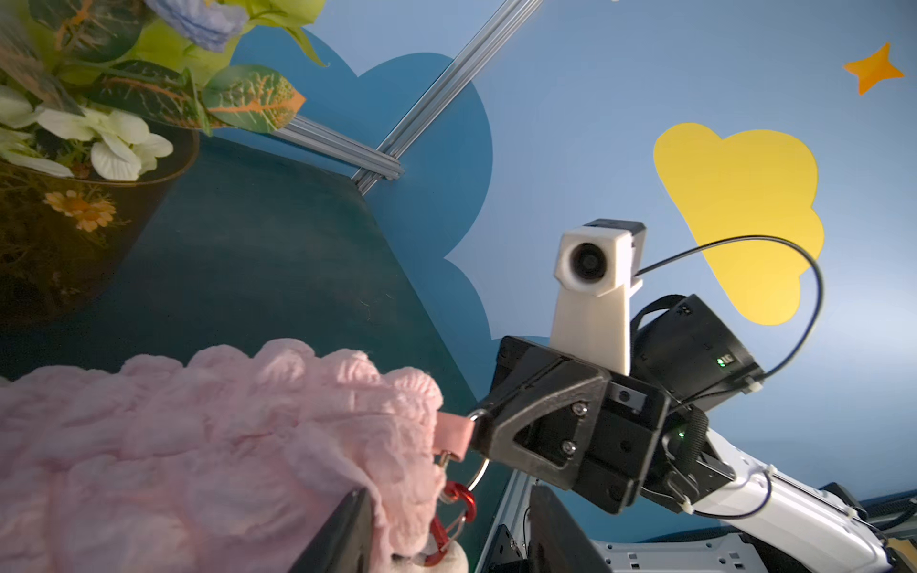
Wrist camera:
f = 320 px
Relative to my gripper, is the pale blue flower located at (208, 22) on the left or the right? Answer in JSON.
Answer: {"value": "left"}
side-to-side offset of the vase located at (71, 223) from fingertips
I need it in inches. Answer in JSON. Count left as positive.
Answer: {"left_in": 8.8}
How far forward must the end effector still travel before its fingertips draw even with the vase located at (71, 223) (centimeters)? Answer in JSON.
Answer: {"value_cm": 12.9}
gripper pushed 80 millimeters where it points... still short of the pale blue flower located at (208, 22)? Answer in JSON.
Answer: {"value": true}
